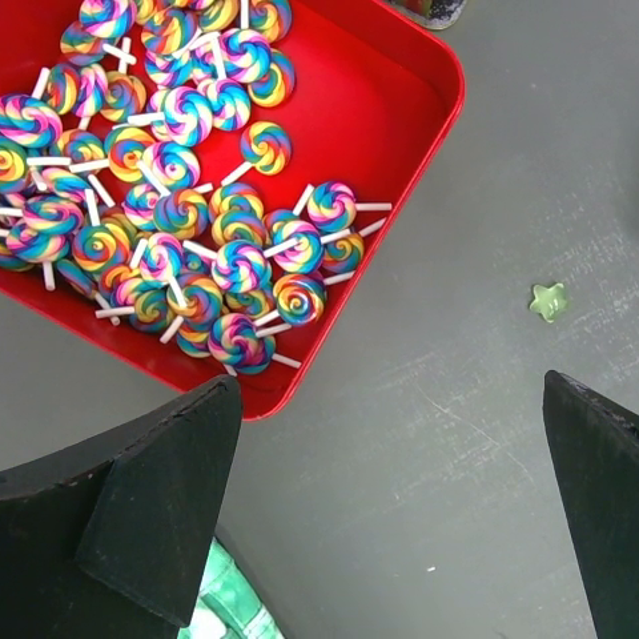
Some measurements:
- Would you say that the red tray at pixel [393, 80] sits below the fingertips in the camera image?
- No.
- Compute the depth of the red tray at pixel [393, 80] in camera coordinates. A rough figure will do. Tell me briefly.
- The depth of the red tray at pixel [393, 80] is 0.26 metres.
